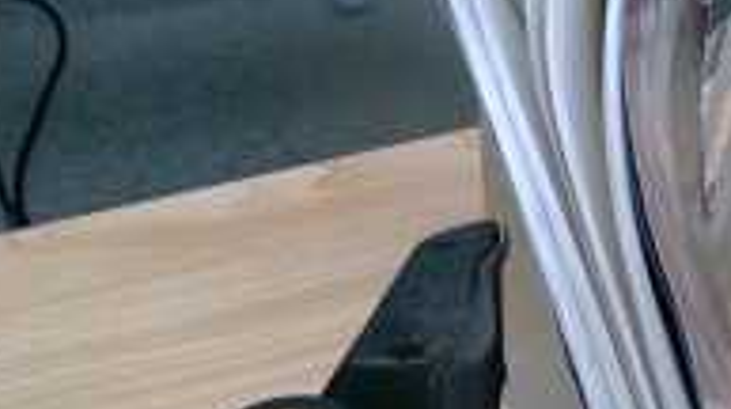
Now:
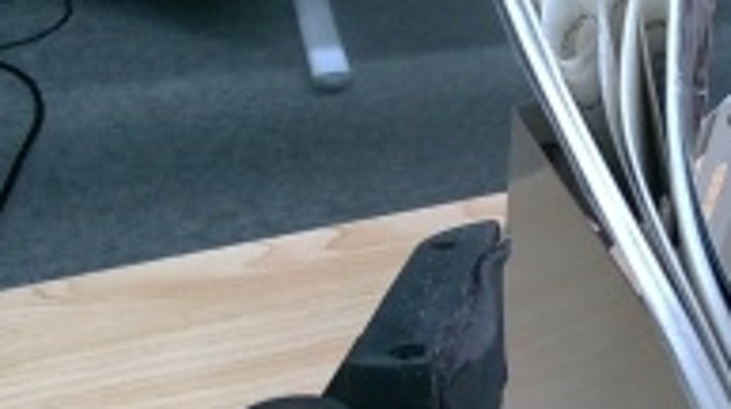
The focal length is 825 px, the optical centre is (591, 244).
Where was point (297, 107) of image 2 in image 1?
[320, 31]
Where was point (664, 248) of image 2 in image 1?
[587, 233]
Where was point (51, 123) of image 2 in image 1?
[75, 55]
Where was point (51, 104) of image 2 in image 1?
[74, 35]
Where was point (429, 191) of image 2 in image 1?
[457, 114]
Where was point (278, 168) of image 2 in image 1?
[303, 95]
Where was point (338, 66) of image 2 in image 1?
out of view
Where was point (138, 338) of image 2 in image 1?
[115, 289]
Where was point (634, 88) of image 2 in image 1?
out of view
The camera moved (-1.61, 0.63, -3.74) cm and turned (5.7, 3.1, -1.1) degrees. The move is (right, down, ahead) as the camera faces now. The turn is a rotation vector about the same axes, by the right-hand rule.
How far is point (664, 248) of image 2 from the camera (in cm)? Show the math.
Match in image 1: (587, 233)
Lens distortion: small
Corrected for the turn = (587, 233) rotated by (-5.7, -3.1, 1.1) degrees = (542, 315)
Disparity in x = 542 - 664 = -122 px
Pixels from centre = 542 - 591 = -49 px
Depth = (focal length × move right - pixels from centre × move ahead) / disparity = (825 × (-1.61) - (-49) × (-3.74)) / (-122) = (-1328.25 - 183.26) / (-122) = -1511.51 / (-122) = 12.4 cm
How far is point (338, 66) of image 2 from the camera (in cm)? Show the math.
Match in image 1: out of view, so can't triangulate
Estimated depth ≈ 149.7 cm
